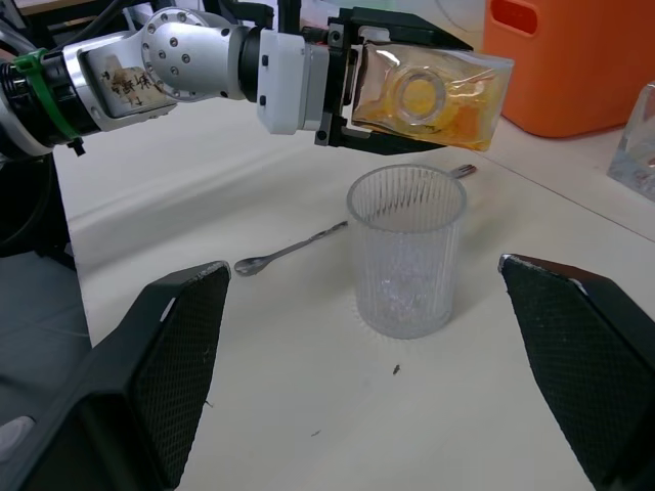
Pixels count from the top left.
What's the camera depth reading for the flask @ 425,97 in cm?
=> ~22.9 cm.
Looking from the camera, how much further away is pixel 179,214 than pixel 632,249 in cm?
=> ~8.8 cm.
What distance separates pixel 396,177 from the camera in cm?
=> ~25.4 cm.
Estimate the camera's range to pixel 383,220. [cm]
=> ~26.5 cm.
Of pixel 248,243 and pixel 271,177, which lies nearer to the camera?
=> Pixel 248,243.
